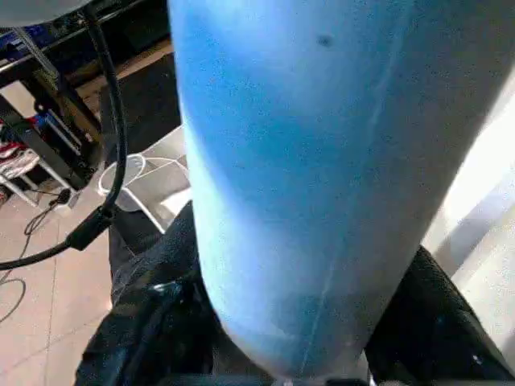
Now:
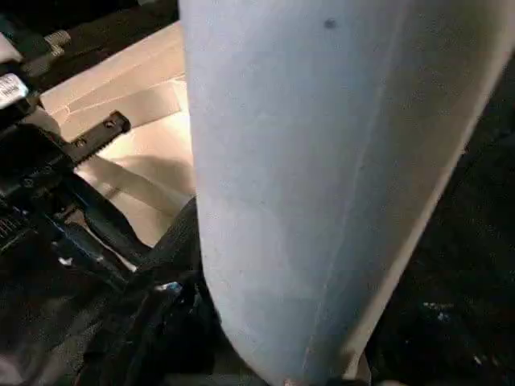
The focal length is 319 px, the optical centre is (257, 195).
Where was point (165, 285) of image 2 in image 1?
on the gripper
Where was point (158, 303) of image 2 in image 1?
on the gripper
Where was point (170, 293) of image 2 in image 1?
on the gripper
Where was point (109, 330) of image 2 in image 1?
on the gripper
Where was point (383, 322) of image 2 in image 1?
on the gripper
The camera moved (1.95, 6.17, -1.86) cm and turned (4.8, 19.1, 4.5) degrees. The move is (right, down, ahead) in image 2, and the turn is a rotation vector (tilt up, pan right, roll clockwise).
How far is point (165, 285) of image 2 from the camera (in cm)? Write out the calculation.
In image 1: it moves with the camera, so can't triangulate
Estimated depth ≈ 6.8 cm
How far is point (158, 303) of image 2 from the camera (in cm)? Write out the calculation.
In image 1: it moves with the camera, so can't triangulate
Estimated depth ≈ 6.5 cm
